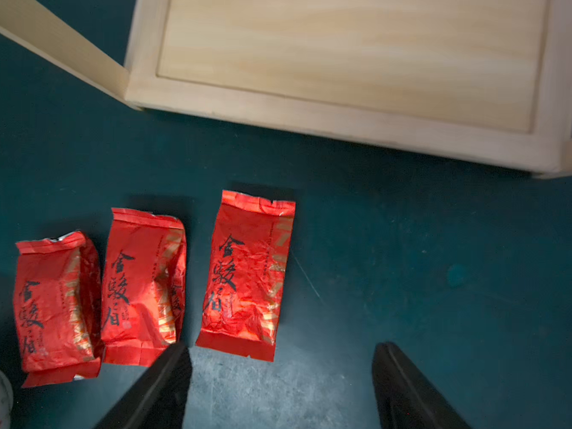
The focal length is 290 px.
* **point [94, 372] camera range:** 20 cm
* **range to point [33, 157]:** 23 cm
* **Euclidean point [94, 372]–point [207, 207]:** 13 cm
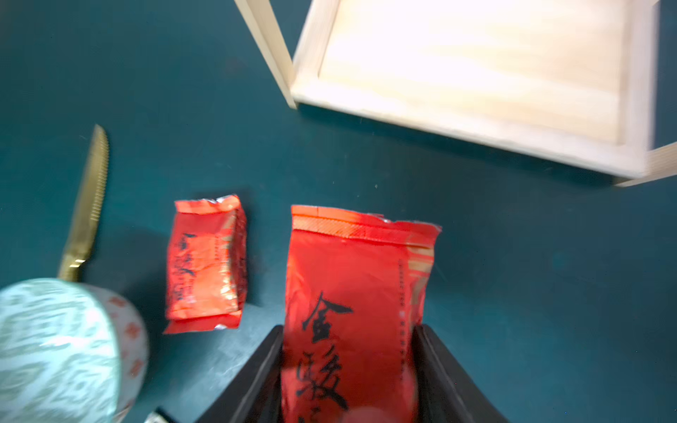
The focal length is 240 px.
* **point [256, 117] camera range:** 24 cm
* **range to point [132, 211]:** 22 cm
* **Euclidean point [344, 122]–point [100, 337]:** 24 cm
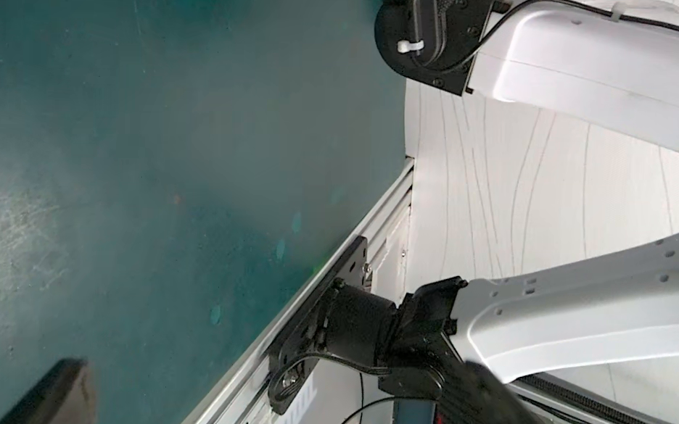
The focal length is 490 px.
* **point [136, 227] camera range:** 25 cm
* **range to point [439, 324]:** 46 cm
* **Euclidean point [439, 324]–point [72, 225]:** 33 cm
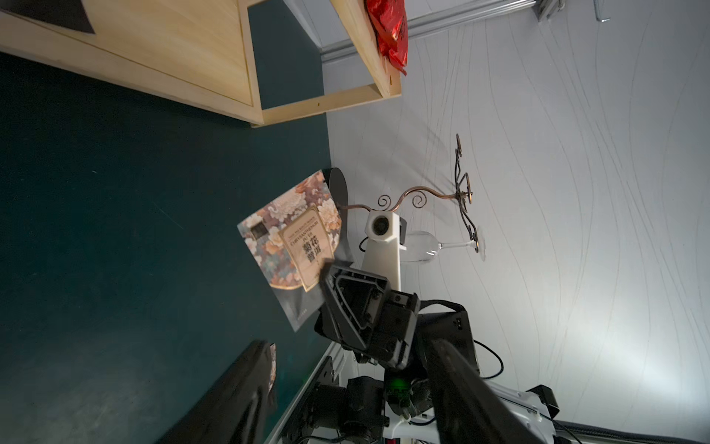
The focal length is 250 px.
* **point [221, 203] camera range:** 32 cm
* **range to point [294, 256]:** 18 cm
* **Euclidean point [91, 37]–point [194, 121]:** 11 cm
